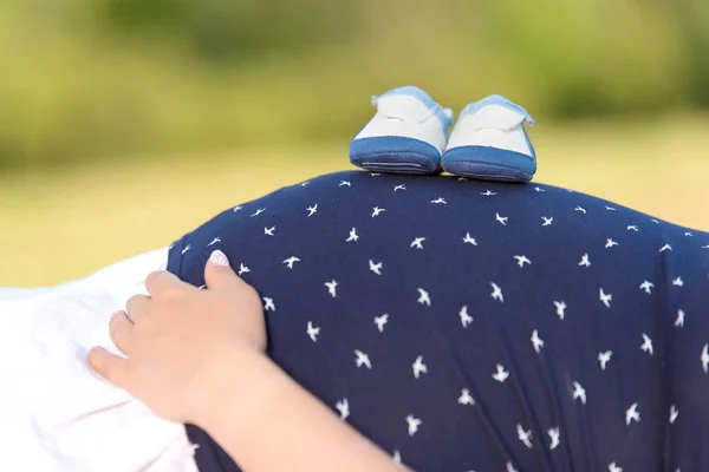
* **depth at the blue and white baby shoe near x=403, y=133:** 63.8 cm
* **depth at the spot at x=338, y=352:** 54.4 cm
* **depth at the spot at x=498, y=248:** 57.3 cm
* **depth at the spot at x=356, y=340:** 54.5 cm
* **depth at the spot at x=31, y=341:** 57.7 cm
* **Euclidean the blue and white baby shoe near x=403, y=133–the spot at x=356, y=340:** 15.0 cm
